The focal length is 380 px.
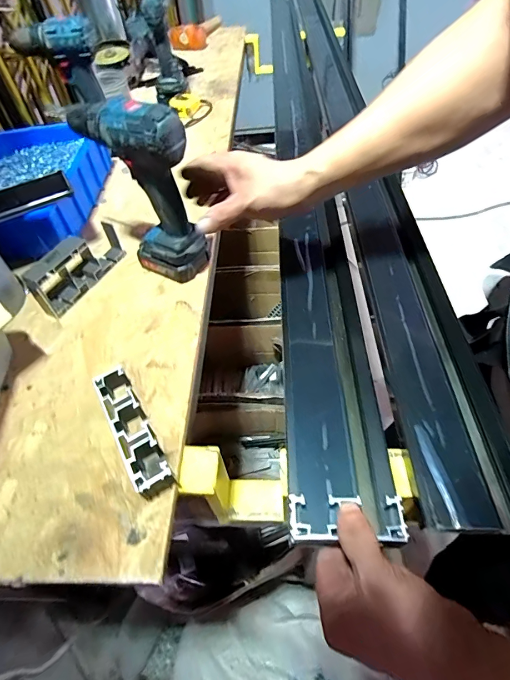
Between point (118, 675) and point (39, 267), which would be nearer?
point (39, 267)

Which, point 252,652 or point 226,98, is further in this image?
point 226,98

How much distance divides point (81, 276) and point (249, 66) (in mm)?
1182

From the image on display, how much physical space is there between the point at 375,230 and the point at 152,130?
1.095 ft

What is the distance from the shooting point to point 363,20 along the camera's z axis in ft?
6.238

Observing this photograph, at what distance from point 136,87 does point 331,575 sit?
1.173 meters

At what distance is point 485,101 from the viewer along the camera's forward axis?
13.48 inches

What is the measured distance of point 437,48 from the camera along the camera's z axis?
352 millimetres

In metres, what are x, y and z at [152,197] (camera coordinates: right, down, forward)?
(-0.127, -0.178, 0.462)

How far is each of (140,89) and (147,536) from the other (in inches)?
42.94

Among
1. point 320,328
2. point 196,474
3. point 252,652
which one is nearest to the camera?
point 196,474

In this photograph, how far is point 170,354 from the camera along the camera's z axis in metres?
0.453

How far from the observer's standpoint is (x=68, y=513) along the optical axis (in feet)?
1.161

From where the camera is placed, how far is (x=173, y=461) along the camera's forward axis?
0.377m

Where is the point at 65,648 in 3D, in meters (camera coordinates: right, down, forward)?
(-0.489, 0.793, 1.019)

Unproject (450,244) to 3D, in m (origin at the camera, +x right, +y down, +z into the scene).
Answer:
(1.054, -0.521, 2.075)

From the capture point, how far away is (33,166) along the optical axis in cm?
65.9

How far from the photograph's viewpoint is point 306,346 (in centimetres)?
44.4

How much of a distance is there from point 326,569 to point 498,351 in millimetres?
289

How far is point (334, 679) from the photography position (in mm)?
788

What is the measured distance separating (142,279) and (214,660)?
77.7 cm

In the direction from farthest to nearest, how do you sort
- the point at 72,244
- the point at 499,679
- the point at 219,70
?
the point at 219,70 > the point at 72,244 > the point at 499,679

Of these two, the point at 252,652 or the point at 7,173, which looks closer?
the point at 7,173
